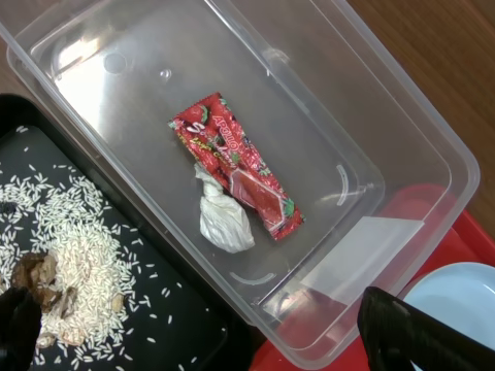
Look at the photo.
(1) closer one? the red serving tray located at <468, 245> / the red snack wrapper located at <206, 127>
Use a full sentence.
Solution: In the comparison between the red serving tray located at <468, 245> and the red snack wrapper located at <206, 127>, the closer to the camera is the red snack wrapper.
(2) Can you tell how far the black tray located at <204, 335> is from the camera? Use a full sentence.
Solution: Along the camera's viewing axis, the black tray located at <204, 335> is 27.6 cm out.
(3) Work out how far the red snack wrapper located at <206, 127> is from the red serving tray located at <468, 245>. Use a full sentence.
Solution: The vector from the red snack wrapper located at <206, 127> to the red serving tray located at <468, 245> has a length of 28.8 cm.
